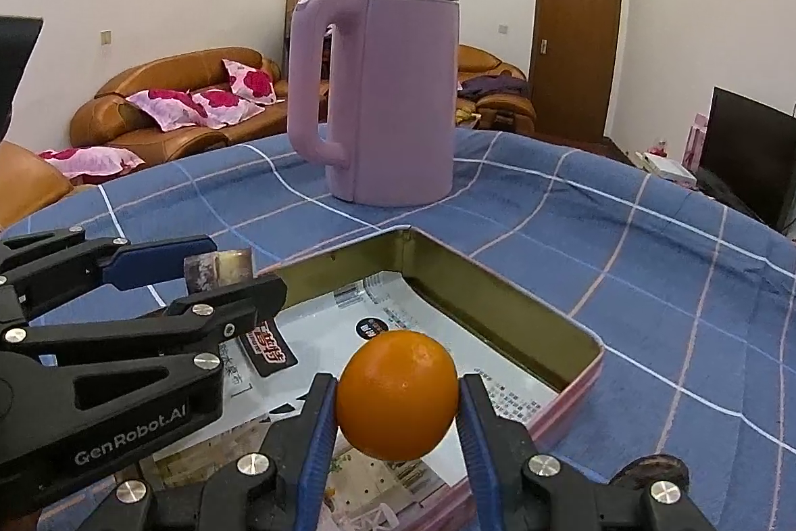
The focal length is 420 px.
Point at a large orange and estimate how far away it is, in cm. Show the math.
Location: (398, 384)
Opposite edges: (336, 395), (457, 395)
Apparent size = 457 − 336 = 121 px
Real size ≈ 3.3 cm
Distance = focal length × real size / apparent size = 420 × 3.3 / 121 = 11.5 cm
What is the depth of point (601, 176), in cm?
36.7
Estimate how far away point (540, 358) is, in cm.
20.9
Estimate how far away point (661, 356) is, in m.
0.23
